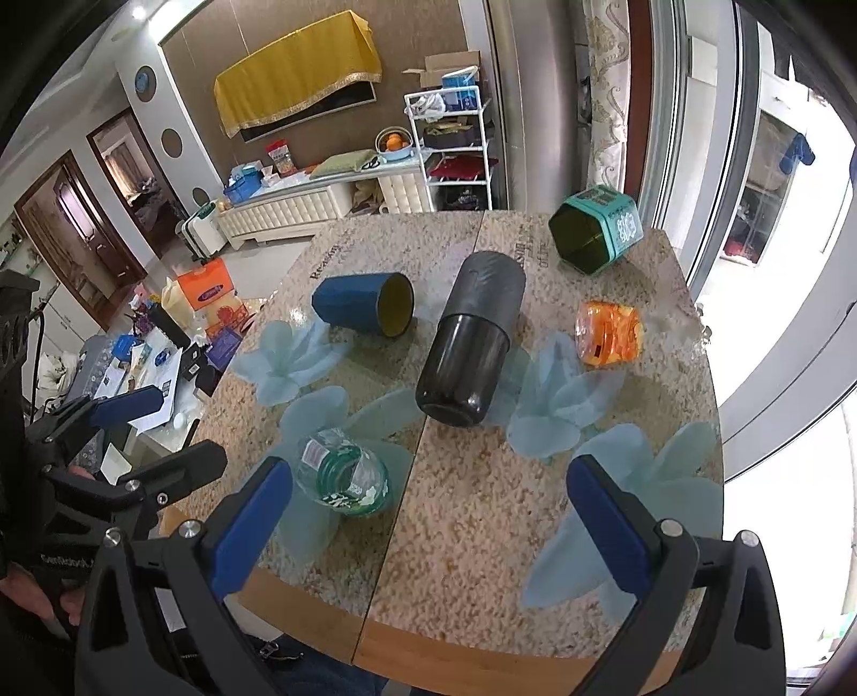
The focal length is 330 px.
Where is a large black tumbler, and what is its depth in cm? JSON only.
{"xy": [471, 353], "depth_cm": 28.4}
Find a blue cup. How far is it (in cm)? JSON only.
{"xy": [364, 302], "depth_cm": 34.5}
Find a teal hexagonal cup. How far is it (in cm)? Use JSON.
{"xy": [594, 230], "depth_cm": 33.0}
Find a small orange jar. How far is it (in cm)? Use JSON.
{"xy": [609, 333], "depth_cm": 27.1}
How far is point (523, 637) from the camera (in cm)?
19.0
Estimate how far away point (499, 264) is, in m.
0.325
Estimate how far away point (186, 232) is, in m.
2.034
